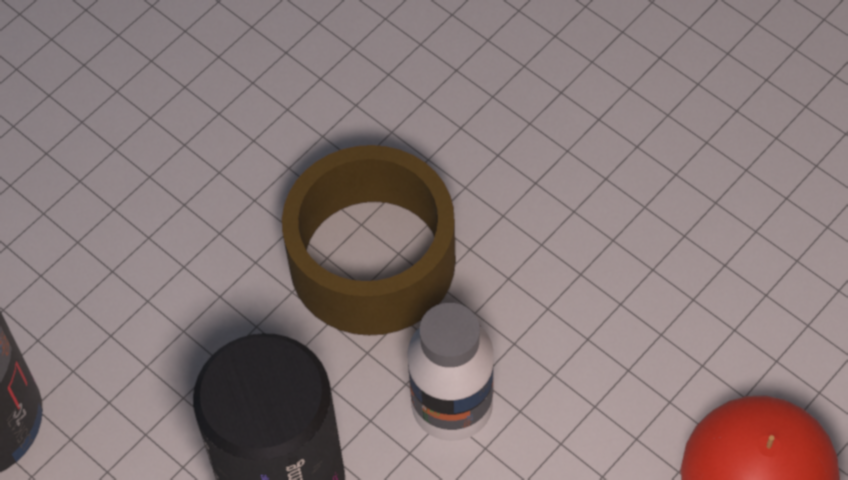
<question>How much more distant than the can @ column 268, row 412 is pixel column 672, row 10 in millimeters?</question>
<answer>253 mm</answer>
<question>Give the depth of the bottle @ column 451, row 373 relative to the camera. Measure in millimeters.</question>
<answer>970 mm</answer>
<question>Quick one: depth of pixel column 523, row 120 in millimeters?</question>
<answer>1128 mm</answer>
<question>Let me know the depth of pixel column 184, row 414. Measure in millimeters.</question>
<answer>1044 mm</answer>
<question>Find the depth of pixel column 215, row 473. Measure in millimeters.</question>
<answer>958 mm</answer>
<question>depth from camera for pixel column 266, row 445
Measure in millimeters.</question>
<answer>902 mm</answer>
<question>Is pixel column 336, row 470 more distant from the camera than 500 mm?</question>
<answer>Yep</answer>
